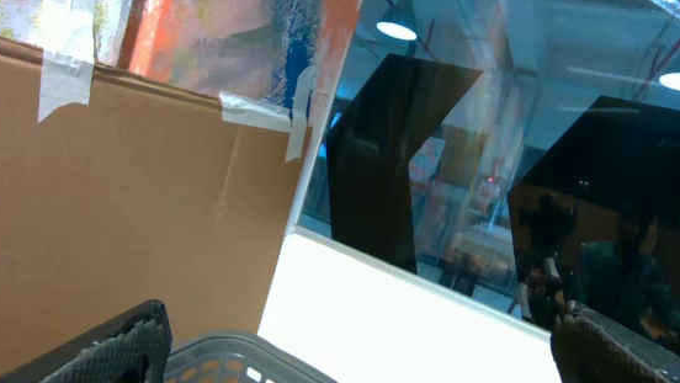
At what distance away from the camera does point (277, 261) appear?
0.87m

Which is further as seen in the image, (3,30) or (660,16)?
(660,16)

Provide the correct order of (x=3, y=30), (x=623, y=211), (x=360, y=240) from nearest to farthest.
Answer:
(x=3, y=30)
(x=623, y=211)
(x=360, y=240)

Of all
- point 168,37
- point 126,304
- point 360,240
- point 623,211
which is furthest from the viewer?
point 360,240

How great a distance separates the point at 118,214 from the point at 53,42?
0.21 meters

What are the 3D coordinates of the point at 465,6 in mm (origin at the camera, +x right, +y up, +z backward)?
(231, 341, -716)

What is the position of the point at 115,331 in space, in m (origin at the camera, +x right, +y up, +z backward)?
(-0.044, -0.027, -0.080)

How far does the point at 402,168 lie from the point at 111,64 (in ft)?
1.70

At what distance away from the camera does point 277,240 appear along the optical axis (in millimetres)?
846

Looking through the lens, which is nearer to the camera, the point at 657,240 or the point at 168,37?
the point at 168,37

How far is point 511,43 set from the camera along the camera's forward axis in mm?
689

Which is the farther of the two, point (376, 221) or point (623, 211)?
point (376, 221)

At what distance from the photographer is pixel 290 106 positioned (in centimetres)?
73.8

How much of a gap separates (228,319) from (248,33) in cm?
52.4

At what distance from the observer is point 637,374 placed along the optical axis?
0.209 ft

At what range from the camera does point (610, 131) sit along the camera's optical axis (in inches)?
25.06

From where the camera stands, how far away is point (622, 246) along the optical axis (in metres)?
0.64

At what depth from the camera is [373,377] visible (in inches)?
31.20

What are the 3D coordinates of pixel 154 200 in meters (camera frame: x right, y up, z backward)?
(-0.255, -0.012, -0.562)

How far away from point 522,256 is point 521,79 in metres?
0.32

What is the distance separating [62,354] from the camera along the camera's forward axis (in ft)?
0.23

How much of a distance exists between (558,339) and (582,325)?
12mm

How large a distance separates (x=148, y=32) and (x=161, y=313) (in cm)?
47.7
